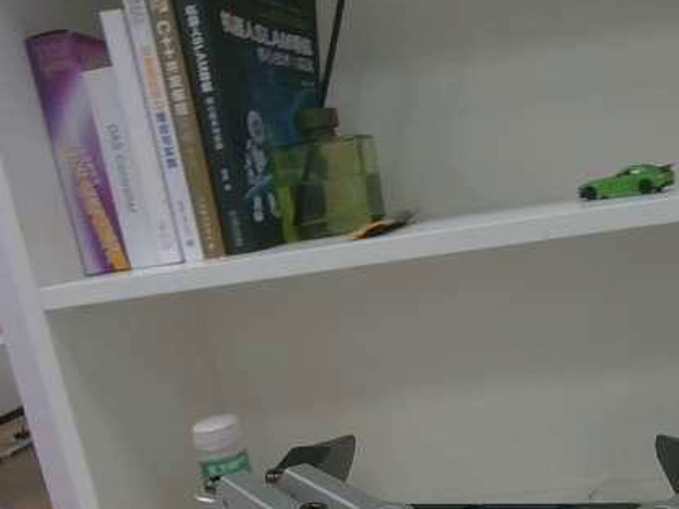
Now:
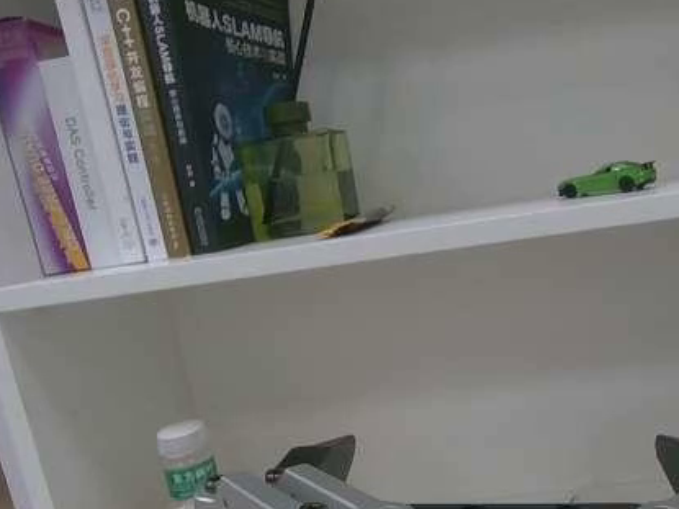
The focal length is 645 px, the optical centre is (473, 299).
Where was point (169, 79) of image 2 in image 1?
[206, 87]
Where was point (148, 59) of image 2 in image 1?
[186, 69]
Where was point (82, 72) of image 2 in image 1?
[124, 82]
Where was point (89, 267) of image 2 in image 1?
[128, 267]
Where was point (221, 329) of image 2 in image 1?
[250, 328]
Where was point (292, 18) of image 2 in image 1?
[319, 27]
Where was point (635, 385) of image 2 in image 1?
[653, 383]
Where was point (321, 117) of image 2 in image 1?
[348, 122]
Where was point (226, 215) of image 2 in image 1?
[259, 217]
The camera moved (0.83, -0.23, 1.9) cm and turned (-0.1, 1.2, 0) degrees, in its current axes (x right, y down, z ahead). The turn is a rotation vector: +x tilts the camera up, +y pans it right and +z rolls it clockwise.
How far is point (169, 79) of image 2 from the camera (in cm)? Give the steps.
In image 1: (206, 87)
Lens distortion: small
Without the rotation = (206, 87) rotated by (0.1, -1.2, 0) degrees = (190, 84)
Shift in x = 190 - 169 = 21 px
Pixels from centre = 190 - 473 = -283 px
Depth = (focal length * move right - pixels from centre * move ahead) / shift = (645 * 0.83 - (-283) * 1.9) / 21 = (535.35 - (-537.7)) / 21 = 1073.05 / 21 = 51.1 cm
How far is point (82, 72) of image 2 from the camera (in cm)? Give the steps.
In image 1: (124, 82)
Lens distortion: small
Without the rotation = (124, 82) rotated by (0.1, -1.2, 0) degrees = (106, 78)
Shift in x = 106 - 82 = 24 px
Pixels from centre = 106 - 473 = -367 px
Depth = (focal length * move right - pixels from centre * move ahead) / shift = (645 * 0.83 - (-367) * 1.9) / 24 = (535.35 - (-697.3)) / 24 = 1232.65 / 24 = 51.4 cm
